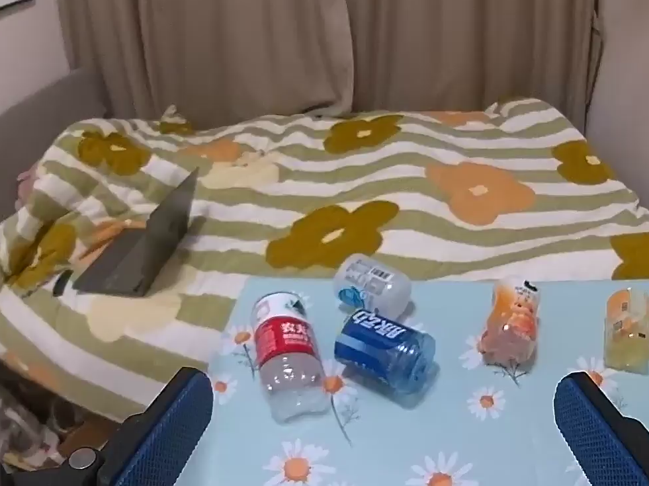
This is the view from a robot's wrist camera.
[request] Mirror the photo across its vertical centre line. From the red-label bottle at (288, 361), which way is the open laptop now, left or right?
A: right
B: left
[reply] A
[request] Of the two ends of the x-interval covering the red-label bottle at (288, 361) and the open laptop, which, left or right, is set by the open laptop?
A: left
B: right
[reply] A
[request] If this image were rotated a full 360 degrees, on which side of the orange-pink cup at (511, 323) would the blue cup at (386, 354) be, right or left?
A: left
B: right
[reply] A
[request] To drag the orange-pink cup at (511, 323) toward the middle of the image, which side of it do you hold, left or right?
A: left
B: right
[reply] A
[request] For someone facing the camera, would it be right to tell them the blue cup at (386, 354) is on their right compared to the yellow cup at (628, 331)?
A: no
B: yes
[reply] B
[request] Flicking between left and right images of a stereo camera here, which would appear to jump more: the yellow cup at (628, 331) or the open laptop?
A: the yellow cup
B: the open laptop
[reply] A
